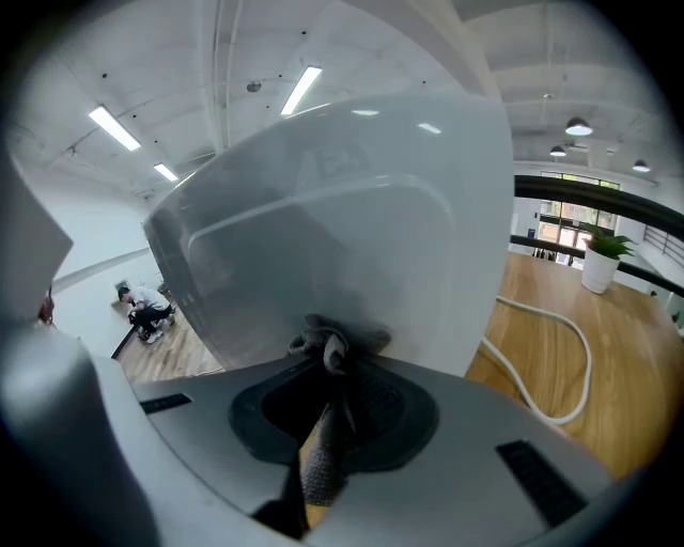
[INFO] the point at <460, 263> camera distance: 78 mm
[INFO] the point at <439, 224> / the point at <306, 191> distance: 69 mm
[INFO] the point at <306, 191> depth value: 76 mm
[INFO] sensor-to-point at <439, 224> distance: 72 mm
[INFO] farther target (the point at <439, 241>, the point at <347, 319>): the point at <347, 319>
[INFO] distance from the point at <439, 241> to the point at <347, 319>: 78 mm
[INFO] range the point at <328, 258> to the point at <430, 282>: 62 mm
